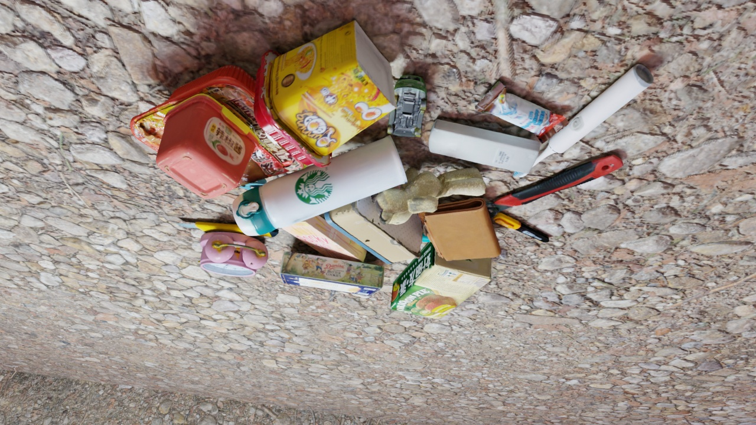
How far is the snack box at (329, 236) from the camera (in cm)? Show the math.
Edge pixels: (300, 222), (362, 261)
Actual size ≈ 12.8 cm
Size in the image = √((362 - 300)² + (261 - 222)²) = 73 px
Focal length ≈ 540 px
Depth = focal length · actual size / size in the image = 540 · 12.8 / 73 = 94.7 cm
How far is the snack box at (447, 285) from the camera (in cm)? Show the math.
Edge pixels: (394, 280), (490, 280)
Actual size ≈ 18.3 cm
Size in the image = 490 - 394 = 96 px
Depth = focal length · actual size / size in the image = 540 · 18.3 / 96 = 102.9 cm
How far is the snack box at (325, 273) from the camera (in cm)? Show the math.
Edge pixels: (281, 266), (383, 281)
Actual size ≈ 19.4 cm
Size in the image = √((383 - 281)² + (281 - 266)²) = 103 px
Depth = focal length · actual size / size in the image = 540 · 19.4 / 103 = 101.7 cm
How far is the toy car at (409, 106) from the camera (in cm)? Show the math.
Edge pixels: (414, 75), (403, 136)
Actual size ≈ 7.4 cm
Size in the image = √((414 - 403)² + (136 - 75)²) = 62 px
Depth = focal length · actual size / size in the image = 540 · 7.4 / 62 = 64.5 cm
